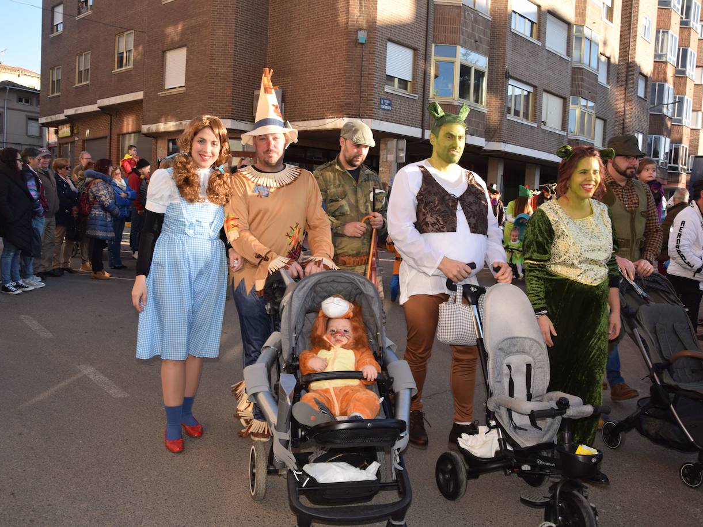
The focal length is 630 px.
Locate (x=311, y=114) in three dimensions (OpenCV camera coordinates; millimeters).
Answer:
(-1351, -4973, 21082)

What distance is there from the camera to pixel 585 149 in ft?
13.5

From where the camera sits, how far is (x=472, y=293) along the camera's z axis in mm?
3940

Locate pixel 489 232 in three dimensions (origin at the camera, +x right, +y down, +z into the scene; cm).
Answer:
(98, -22, 454)

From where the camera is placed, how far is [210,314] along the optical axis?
430 centimetres

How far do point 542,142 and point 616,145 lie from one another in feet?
76.8

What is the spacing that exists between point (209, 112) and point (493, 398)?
2003cm

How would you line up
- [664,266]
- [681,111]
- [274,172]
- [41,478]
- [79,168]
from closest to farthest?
[41,478] → [274,172] → [664,266] → [79,168] → [681,111]

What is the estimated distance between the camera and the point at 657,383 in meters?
4.30

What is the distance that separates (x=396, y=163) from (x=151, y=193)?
60.8ft

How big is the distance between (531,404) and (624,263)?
2.11 m

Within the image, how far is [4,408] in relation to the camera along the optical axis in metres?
4.73

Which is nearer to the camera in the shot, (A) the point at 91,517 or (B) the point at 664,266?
(A) the point at 91,517

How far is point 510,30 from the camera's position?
25.0 m

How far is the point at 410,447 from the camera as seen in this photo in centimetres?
447

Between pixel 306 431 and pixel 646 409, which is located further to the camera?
pixel 646 409

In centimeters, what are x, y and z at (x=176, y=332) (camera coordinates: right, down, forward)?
(-114, 45, 407)

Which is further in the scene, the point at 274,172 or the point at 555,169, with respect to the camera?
the point at 555,169

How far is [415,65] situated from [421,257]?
18.9 m

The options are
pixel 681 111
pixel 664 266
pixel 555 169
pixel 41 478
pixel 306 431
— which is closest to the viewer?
pixel 306 431

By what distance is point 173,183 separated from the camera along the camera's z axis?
4.10 m

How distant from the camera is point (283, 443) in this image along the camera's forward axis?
124 inches

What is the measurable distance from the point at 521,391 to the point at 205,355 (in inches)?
81.1
